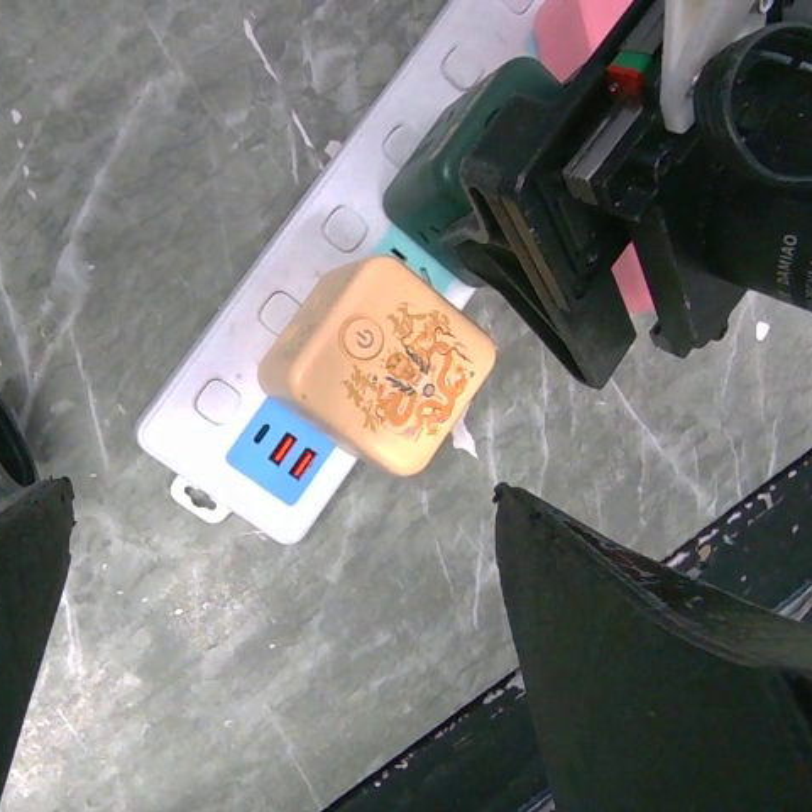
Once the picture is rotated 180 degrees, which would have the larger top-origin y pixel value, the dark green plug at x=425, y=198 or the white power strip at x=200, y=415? the dark green plug
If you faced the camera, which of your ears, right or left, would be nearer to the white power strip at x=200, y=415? right
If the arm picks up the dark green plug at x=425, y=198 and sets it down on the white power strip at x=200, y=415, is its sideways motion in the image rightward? no
